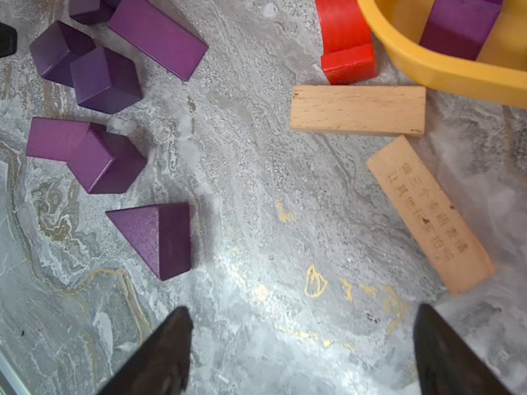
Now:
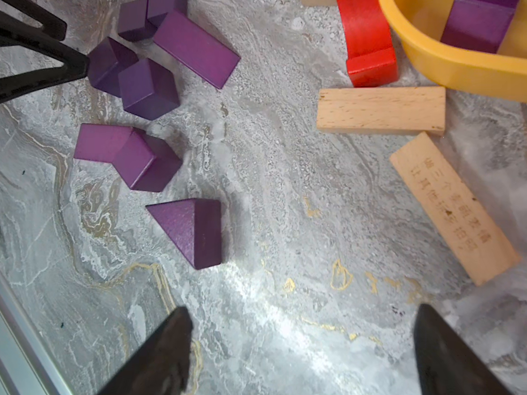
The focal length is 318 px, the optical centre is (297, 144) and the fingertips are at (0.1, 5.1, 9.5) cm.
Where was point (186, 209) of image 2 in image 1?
[150, 216]
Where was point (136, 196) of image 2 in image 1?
[97, 197]
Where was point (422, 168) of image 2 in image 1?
[400, 174]
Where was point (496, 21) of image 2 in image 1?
[481, 18]
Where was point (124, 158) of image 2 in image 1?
[81, 158]
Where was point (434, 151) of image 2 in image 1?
[412, 156]
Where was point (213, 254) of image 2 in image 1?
[181, 261]
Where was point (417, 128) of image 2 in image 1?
[395, 131]
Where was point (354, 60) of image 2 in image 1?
[329, 56]
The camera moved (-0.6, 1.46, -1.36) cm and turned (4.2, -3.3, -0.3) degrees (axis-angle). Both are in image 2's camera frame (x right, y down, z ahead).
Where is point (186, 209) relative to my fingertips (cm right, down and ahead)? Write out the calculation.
In image 1: (150, 216)
Lens distortion: small
Corrected for the turn = (150, 216) rotated by (-4.2, 3.3, 0.3) degrees = (169, 238)
Shift in y = 238 - 209 = 29 px
Pixels from centre = 238 - 144 = 94 px
Depth = (focal length * move down - pixels from centre * move ahead) / shift = (318 * 1.46 - 94 * (-1.36)) / 29 = (464.28 - (-127.84)) / 29 = 592.12 / 29 = 20.4 cm
Right of the camera ≈ -7.1 cm
Down from the camera ≈ 3.9 cm
Offset = (right, down, depth) - fingertips = (-7.1, 3.9, 20.4) - (0.1, 5.1, 9.5) = (-7.2, -1.2, 10.9) cm
Between the fingers? no
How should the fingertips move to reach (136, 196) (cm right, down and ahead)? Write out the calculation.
In image 1: (97, 197)
Lens distortion: small
Corrected for the turn = (97, 197) rotated by (-4.2, 3.3, 0.3) degrees = (119, 218)
Shift in y = 218 - 196 = 22 px
Pixels from centre = 218 - 144 = 74 px
Depth = (focal length * move down - pixels from centre * move ahead) / shift = (318 * 1.46 - 74 * (-1.36)) / 22 = (464.28 - (-100.64)) / 22 = 564.92 / 22 = 25.7 cm
Right of the camera ≈ -13.1 cm
Down from the camera ≈ 3.9 cm
Offset = (right, down, depth) - fingertips = (-13.1, 3.9, 25.7) - (0.1, 5.1, 9.5) = (-13.2, -1.2, 16.2) cm
Between the fingers? no
